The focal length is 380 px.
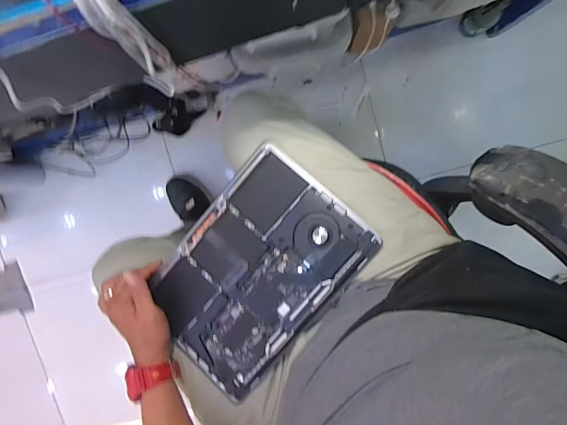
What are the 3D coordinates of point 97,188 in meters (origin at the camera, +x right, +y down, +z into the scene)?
(-0.682, -0.087, 1.373)

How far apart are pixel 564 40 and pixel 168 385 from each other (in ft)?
3.421

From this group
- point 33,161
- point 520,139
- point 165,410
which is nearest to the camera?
point 165,410

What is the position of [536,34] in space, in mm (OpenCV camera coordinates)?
(585, -412, 866)

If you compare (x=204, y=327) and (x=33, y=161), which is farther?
(x=33, y=161)

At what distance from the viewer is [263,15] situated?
0.518m

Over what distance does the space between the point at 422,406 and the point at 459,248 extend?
233 millimetres

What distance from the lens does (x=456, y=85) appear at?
40.27 inches

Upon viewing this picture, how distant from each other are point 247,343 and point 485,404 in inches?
12.65

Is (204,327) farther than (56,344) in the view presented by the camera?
No

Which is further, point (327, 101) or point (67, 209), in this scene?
point (67, 209)

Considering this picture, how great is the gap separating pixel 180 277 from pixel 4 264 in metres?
0.999

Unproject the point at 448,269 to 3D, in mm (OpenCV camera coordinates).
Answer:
(198, 69, 450)

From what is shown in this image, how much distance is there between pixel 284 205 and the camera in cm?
51.0

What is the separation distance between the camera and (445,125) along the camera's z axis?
42.25 inches

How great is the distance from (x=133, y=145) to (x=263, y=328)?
0.752m

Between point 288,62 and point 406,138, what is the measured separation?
511mm

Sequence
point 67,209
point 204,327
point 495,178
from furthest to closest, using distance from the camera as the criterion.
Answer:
point 67,209 → point 204,327 → point 495,178

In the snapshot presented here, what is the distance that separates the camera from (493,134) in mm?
1023

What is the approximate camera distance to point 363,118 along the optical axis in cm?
106.2

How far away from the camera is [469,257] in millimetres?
458

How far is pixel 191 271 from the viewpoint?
1.753 feet

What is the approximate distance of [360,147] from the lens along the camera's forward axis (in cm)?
108.1
